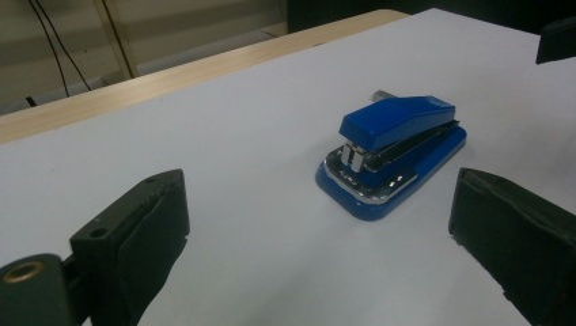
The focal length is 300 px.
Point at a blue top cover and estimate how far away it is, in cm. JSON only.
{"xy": [397, 118], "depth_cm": 17.7}
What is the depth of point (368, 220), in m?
0.188
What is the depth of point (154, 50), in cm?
132.2
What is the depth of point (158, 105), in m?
0.284
